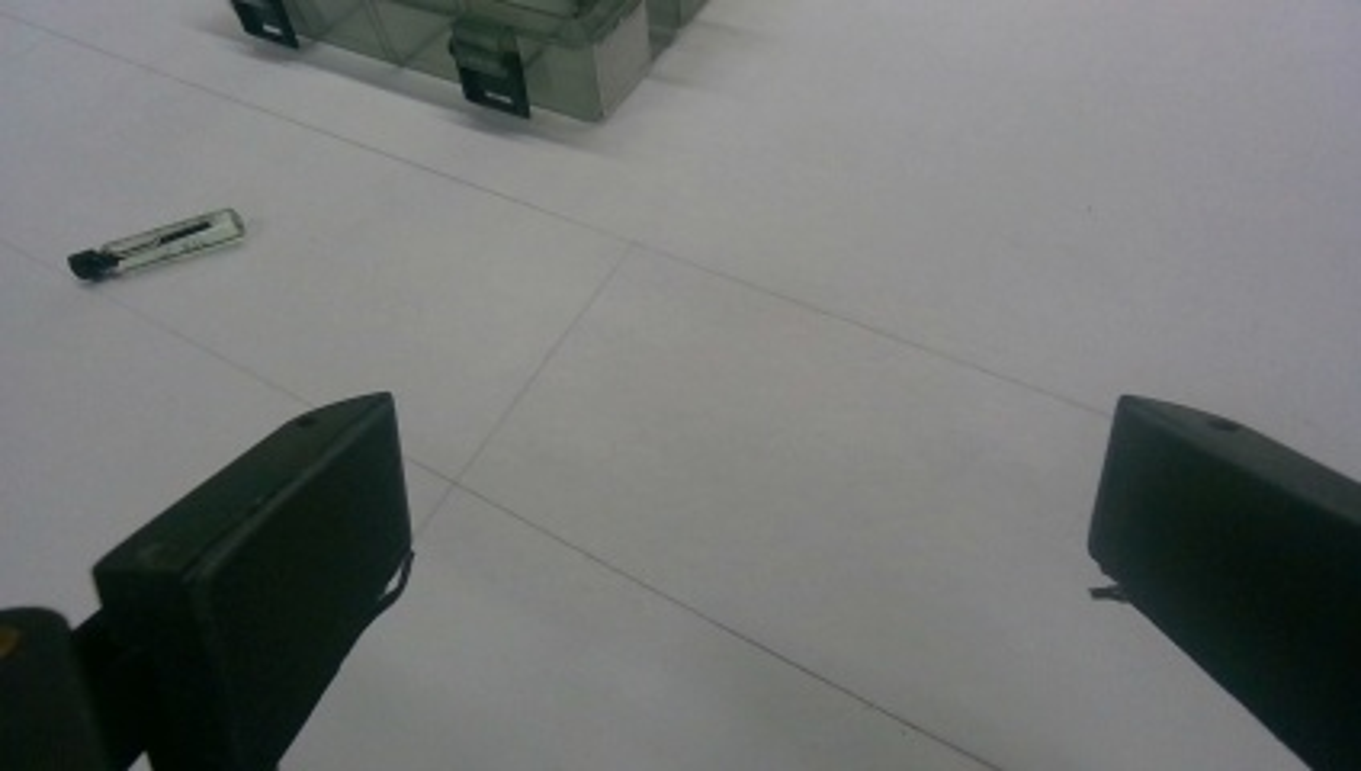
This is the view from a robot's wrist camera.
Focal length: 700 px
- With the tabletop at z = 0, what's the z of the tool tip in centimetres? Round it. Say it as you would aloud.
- Seven centimetres
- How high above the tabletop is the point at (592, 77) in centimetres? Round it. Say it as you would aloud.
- Two centimetres
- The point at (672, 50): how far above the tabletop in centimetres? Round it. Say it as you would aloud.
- Zero centimetres
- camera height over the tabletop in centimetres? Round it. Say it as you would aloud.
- Seventeen centimetres
